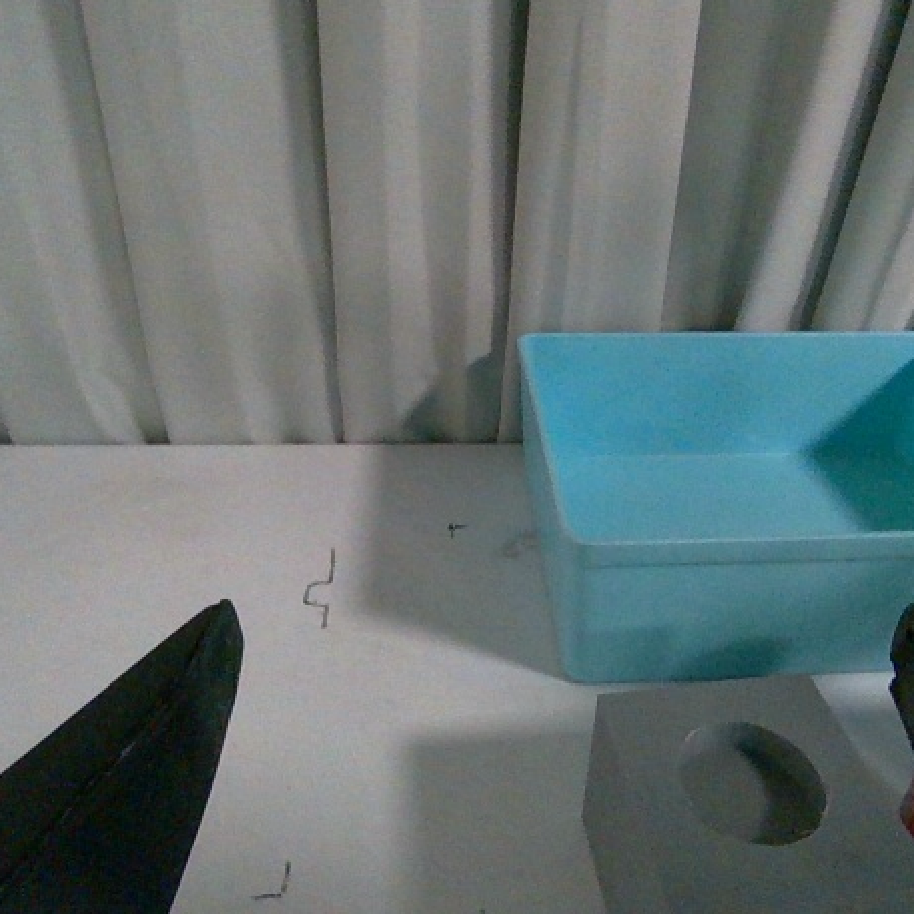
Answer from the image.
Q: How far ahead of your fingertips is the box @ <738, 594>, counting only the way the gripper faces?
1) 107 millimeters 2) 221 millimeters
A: 2)
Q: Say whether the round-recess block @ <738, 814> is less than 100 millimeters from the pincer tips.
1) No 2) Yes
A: 1)
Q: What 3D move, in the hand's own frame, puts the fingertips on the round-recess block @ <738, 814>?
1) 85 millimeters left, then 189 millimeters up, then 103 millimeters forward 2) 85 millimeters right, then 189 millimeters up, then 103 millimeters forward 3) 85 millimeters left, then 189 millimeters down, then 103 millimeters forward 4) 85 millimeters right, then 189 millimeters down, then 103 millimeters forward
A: 4)
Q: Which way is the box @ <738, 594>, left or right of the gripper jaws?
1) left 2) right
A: 2)
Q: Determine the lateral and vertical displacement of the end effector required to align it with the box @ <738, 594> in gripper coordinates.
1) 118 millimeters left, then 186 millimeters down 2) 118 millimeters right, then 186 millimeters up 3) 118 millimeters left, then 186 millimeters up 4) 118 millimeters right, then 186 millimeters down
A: 4)
